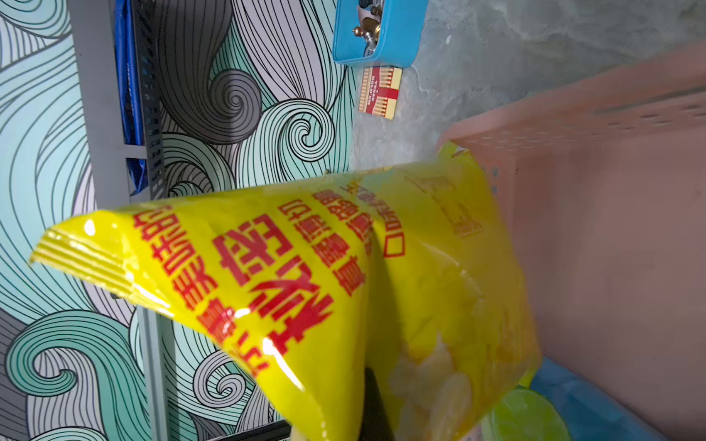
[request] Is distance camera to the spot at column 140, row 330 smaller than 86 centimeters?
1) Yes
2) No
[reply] 1)
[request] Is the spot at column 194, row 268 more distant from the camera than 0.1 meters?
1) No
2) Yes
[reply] 1)
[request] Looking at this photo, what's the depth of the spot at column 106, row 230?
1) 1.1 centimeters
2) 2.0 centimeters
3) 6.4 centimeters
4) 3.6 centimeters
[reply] 3)
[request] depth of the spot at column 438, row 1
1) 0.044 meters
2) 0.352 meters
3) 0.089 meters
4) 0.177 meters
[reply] 2)
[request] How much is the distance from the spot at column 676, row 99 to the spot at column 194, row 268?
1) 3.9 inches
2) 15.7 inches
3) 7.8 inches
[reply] 3)
